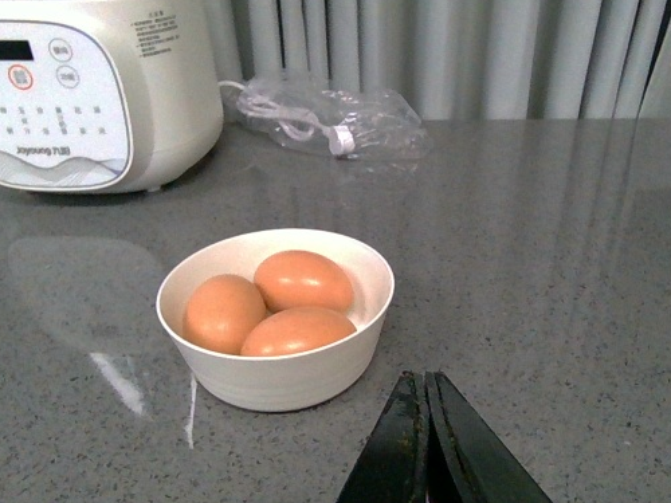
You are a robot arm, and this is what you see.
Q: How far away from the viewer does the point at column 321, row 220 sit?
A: 44.0 centimeters.
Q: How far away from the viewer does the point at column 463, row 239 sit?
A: 40.2 centimeters.
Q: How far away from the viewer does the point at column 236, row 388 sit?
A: 23.8 centimeters.
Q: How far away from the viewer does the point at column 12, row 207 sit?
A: 48.1 centimeters.
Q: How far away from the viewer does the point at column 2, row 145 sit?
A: 44.1 centimeters.
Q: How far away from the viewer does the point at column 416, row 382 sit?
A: 9.4 centimeters.
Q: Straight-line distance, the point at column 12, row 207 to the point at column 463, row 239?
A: 38.8 centimeters.
